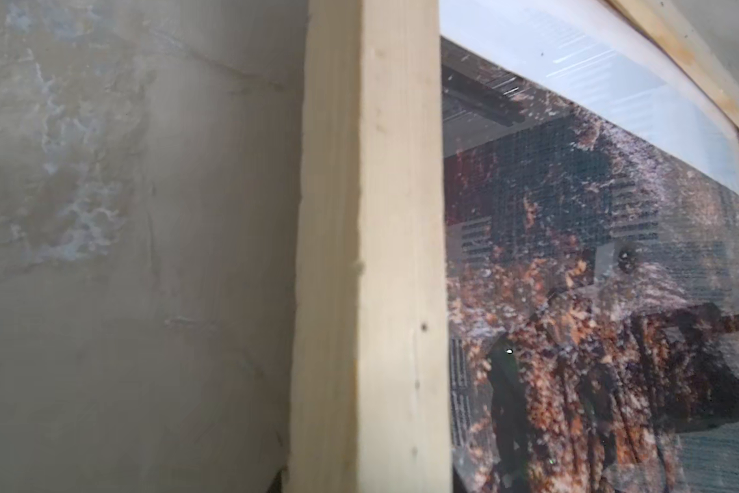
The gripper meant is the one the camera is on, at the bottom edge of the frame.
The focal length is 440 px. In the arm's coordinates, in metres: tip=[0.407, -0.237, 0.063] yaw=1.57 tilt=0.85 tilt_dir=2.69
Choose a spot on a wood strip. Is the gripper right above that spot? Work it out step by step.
Wood strip: at (372, 266)
Going straight down, the gripper lands at: (297, 457)
Error right in the picture ~ -0.012 m (measured in the arm's xy plane; from this camera angle, the point appears right of the landing spot)
Error up in the picture ~ 0.039 m
Picture right, in the arm's axes = (cos(yaw), sin(yaw)) = (cos(1.57), sin(1.57)) = (0.001, 1.000)
Picture up, in the arm's axes = (-sin(yaw), cos(yaw)) = (-1.000, 0.001)
Move = error right * picture right + error up * picture up = -0.012 * (0.001, 1.000) + 0.039 * (-1.000, 0.001) = (-0.039, -0.012) m
Target = tip + move = (0.407, -0.237) + (-0.039, -0.012) = (0.368, -0.249) m
Length of the move = sqrt((-0.039)**2 + (-0.012)**2) = 0.041 m
Lined up (within 0.02 m)? 0.041 >= 0.02, so no
